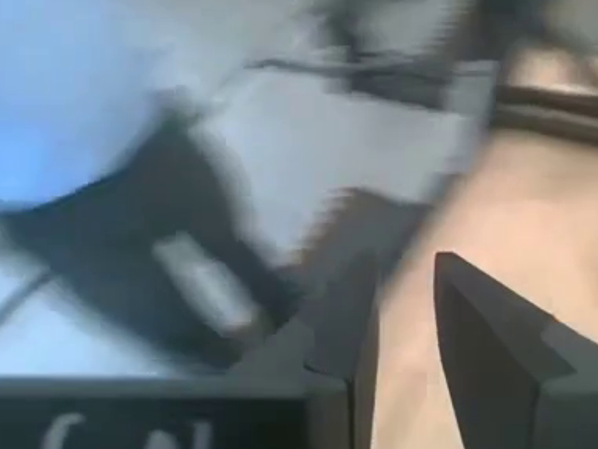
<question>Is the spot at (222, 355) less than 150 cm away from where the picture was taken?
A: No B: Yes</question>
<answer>B</answer>
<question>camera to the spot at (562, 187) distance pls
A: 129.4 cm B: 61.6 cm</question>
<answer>B</answer>
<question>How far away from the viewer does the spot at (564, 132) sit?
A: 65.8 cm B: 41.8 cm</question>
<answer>A</answer>
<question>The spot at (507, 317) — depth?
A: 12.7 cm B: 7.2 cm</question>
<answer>B</answer>
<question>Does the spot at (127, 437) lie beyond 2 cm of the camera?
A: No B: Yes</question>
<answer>B</answer>
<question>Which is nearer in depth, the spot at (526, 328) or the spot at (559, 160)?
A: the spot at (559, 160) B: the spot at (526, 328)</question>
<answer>B</answer>
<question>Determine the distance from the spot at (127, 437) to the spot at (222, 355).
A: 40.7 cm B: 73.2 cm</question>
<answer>B</answer>
